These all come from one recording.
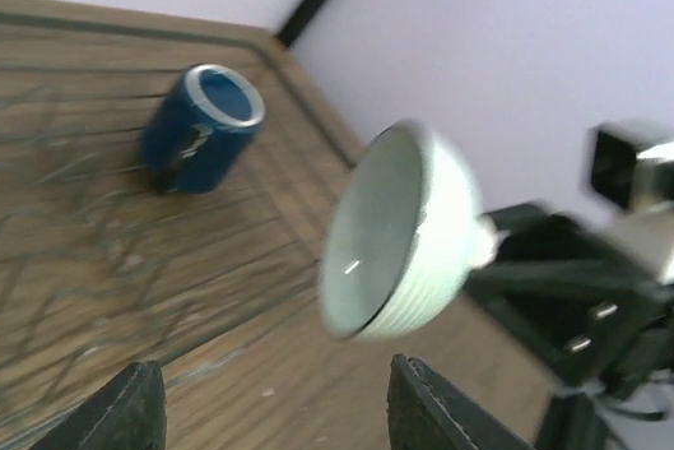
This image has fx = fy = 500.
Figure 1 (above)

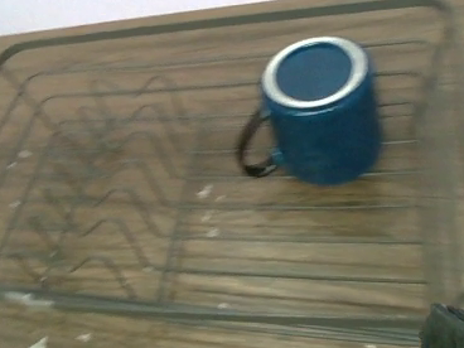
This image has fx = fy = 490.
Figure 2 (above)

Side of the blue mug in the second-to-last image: left.
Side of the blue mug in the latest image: right.
